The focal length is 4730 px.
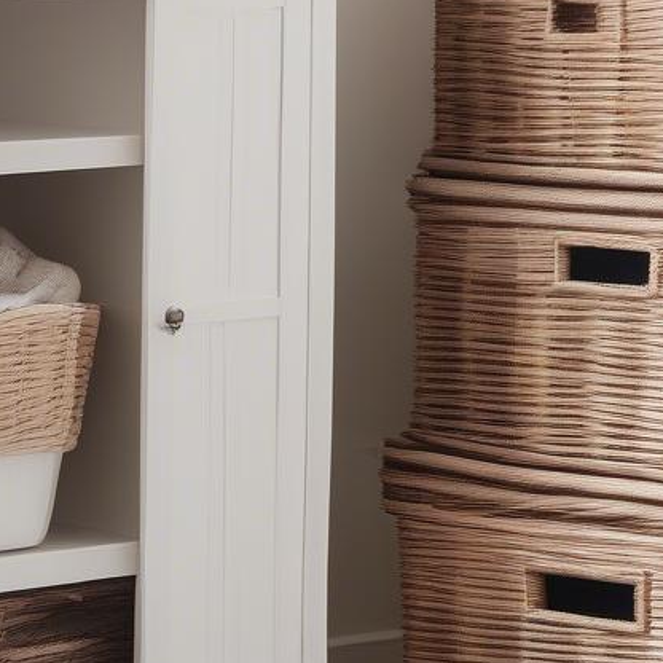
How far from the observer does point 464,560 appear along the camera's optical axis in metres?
5.57

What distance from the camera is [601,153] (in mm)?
5371

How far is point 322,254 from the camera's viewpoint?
523cm

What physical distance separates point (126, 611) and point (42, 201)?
488mm

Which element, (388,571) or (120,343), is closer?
(120,343)

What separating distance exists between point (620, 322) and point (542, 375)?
0.17 metres

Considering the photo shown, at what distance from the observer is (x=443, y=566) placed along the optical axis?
5.61 metres

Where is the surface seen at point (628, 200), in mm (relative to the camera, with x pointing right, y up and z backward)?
(334, 148, -5312)

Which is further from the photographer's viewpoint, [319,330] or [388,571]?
[388,571]

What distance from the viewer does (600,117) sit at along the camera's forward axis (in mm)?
5370

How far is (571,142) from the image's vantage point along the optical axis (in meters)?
5.42

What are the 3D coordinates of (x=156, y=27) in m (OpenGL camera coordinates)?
(-0.18, 0.32, -4.94)

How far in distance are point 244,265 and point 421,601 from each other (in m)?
0.69

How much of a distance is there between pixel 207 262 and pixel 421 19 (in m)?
1.22

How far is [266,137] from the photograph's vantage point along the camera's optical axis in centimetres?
511

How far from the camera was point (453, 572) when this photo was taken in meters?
5.59

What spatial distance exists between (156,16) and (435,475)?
899 millimetres

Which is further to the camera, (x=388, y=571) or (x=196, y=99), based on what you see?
(x=388, y=571)

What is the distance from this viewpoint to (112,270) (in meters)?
5.13

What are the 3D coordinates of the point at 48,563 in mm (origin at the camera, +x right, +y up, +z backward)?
(-297, -244, -4969)

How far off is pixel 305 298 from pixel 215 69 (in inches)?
12.5
